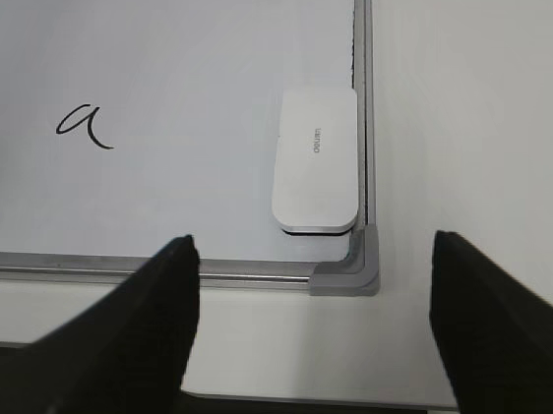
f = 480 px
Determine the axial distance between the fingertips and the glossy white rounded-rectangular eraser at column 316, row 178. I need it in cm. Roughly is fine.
Around 25 centimetres.
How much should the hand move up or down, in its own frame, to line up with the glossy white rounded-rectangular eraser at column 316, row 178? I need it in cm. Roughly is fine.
Down: 10 centimetres.
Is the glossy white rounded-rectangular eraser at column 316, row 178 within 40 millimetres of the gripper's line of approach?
No.
